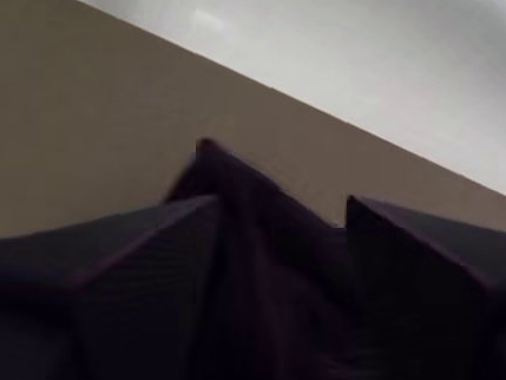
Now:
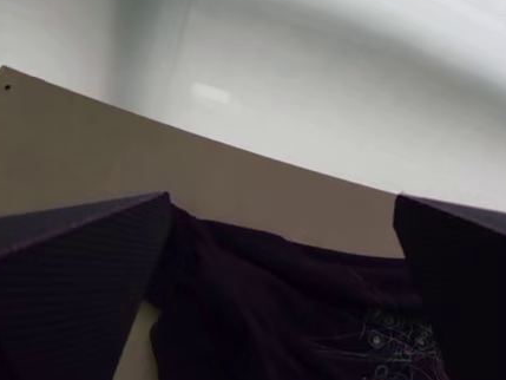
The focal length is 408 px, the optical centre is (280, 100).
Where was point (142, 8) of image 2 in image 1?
out of view
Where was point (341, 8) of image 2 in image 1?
out of view
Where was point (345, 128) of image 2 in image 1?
[380, 71]
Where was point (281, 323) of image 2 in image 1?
[283, 329]
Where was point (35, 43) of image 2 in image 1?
out of view
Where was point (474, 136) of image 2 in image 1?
out of view
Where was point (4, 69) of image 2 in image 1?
out of view
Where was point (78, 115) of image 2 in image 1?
[40, 13]
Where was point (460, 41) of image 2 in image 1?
out of view
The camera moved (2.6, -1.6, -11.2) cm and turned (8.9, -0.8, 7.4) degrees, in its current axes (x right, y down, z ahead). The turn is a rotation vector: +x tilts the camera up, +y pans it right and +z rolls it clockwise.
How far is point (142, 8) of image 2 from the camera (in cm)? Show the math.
Same point in image 1: out of view, so can't triangulate
Depth by eye: about 41.7 cm
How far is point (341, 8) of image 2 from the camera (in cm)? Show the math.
Same point in image 1: out of view, so can't triangulate
Depth by eye: about 40.0 cm
